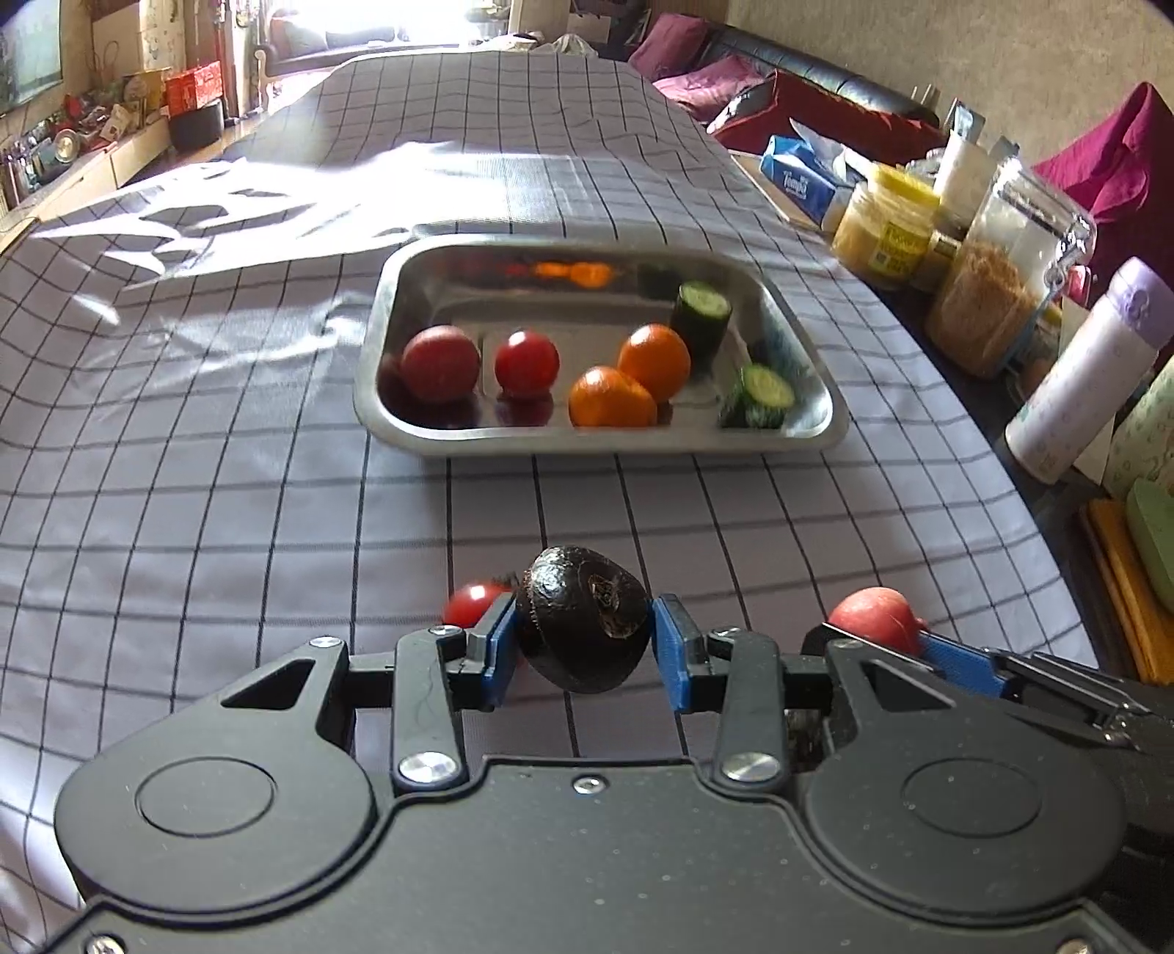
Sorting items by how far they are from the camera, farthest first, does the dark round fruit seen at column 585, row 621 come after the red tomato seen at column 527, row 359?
Yes
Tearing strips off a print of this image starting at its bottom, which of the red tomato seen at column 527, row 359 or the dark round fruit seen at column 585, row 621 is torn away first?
The dark round fruit
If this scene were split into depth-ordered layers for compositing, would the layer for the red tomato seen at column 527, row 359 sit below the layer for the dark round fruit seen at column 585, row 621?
Yes
